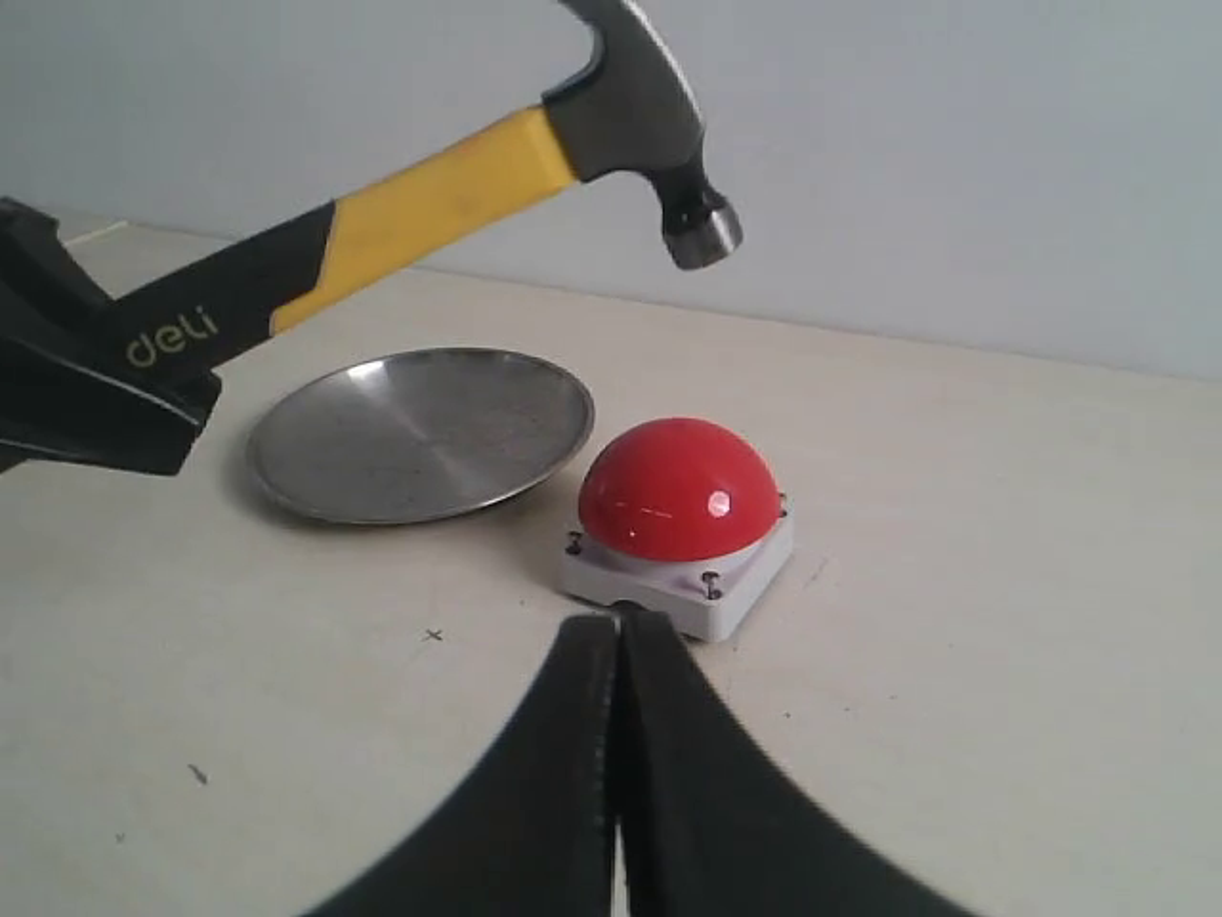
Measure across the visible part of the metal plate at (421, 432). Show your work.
Physical size ≈ 20.1 cm
Opposite edges: (249, 467), (593, 405)
Apparent size = sqrt((593 - 249)^2 + (467 - 405)^2) = 350 px
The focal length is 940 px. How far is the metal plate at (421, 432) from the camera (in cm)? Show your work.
Distance = focal length * physical size / apparent size = 940 * 20.1 / 350 = 54.0 cm
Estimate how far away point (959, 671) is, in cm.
39.2
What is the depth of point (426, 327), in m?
0.74
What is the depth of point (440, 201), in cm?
29.4
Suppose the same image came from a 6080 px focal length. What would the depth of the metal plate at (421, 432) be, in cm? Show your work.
Distance = focal length * physical size / apparent size = 6080 * 20.1 / 350 = 349.2 cm
